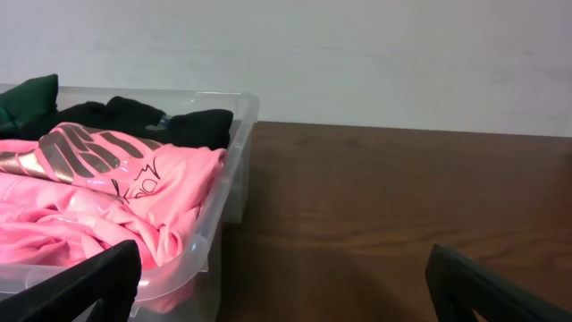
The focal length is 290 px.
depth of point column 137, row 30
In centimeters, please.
About 54.3 cm.
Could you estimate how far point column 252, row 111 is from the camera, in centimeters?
About 32.0 cm.
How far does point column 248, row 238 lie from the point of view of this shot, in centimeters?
About 33.2 cm.
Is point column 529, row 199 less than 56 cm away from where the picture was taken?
Yes.
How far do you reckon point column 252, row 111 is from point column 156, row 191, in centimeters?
About 14.9 cm.
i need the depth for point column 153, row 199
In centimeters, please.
About 20.4 cm.
